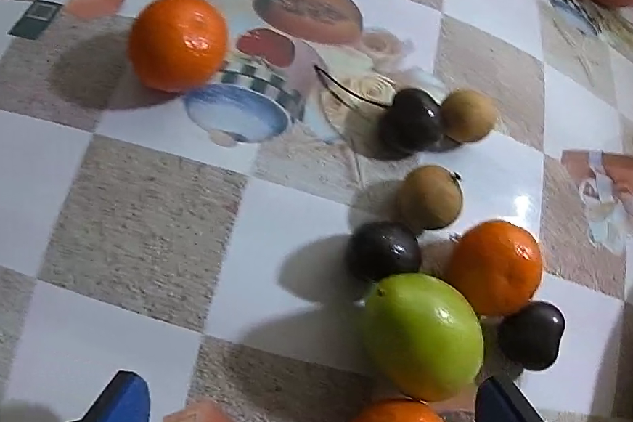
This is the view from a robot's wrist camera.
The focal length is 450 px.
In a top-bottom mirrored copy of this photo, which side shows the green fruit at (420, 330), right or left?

right

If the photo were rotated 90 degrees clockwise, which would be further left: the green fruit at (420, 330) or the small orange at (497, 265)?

the green fruit

